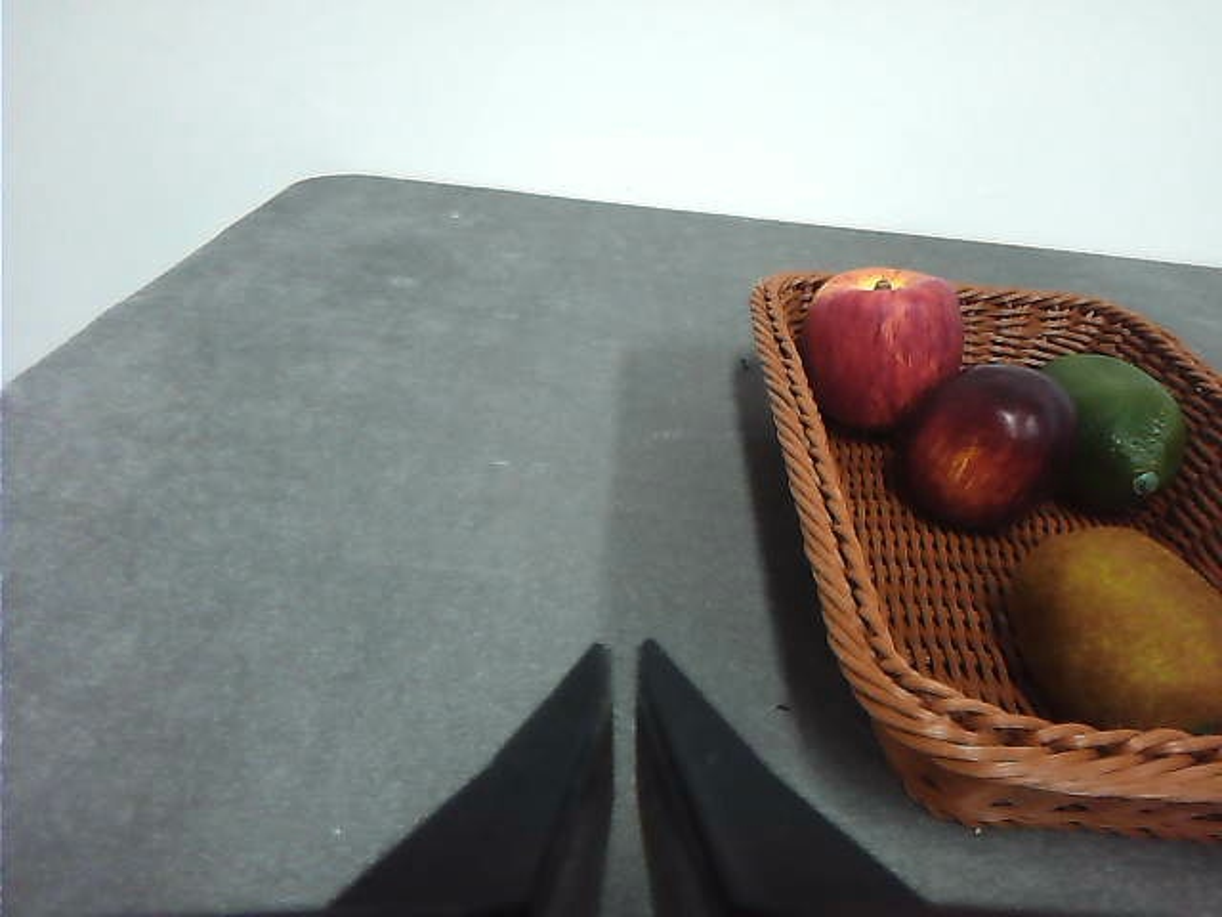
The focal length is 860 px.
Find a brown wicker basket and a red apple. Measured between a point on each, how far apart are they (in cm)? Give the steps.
Brown wicker basket: pixel (909, 587), depth ≈ 31.6 cm
Red apple: pixel (884, 325), depth ≈ 36.2 cm
Gap in the image plane ≈ 10.2 cm
Depth gap = 36.2 − 31.6 = 4.6 cm
Total distance = √(gap in the image plane² + depth gap²) = √(10.2² + 4.6²) = 11.2 cm
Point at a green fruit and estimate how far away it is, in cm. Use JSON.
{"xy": [1131, 421], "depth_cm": 33.9}
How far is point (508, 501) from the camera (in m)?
0.35
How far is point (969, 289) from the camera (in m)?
0.43
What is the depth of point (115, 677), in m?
0.26
